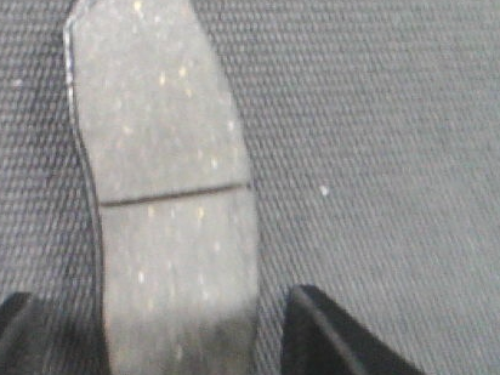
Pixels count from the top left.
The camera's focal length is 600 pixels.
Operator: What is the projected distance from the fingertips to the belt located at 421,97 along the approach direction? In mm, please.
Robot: Around 59 mm forward.
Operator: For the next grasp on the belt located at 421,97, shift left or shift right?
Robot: I'm going with right.
